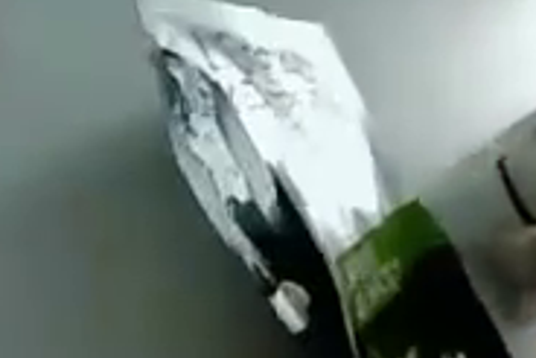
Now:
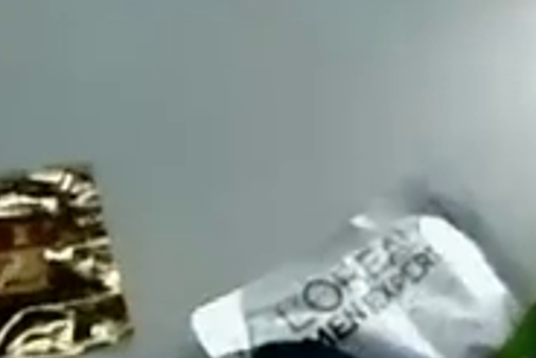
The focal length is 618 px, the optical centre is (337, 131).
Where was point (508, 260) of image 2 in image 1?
[401, 152]
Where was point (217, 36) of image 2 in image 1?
out of view
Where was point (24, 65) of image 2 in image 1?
out of view
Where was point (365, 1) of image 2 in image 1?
out of view
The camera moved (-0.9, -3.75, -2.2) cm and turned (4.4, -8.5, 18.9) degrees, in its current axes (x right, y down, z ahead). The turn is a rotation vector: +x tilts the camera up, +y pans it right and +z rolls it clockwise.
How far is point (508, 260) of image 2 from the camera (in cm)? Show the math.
Same point in image 1: (401, 152)
Lens distortion: too large to triangulate
Depth ≈ 21.9 cm
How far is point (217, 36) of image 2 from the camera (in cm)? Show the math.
Same point in image 1: out of view, so can't triangulate
Depth ≈ 25.4 cm
